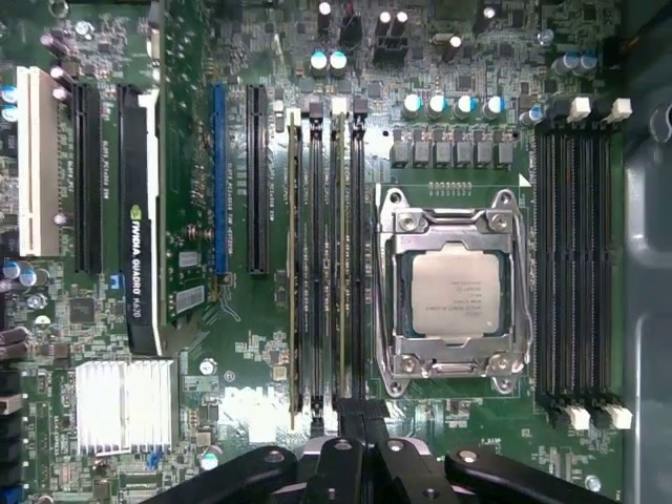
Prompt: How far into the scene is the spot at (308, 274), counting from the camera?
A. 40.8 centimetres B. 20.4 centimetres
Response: B.

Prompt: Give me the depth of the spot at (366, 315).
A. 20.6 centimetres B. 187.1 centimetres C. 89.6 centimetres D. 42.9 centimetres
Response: A.

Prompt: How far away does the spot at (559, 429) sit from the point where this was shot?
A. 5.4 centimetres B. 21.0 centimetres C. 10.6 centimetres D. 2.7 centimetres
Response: B.

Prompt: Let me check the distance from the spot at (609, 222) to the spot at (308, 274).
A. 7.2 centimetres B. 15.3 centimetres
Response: B.

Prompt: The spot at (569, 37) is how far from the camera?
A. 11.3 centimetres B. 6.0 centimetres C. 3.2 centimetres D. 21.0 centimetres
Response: D.

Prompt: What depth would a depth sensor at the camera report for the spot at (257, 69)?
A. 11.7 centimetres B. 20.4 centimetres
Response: B.

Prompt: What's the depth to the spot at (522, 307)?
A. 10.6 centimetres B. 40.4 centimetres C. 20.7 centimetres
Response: C.

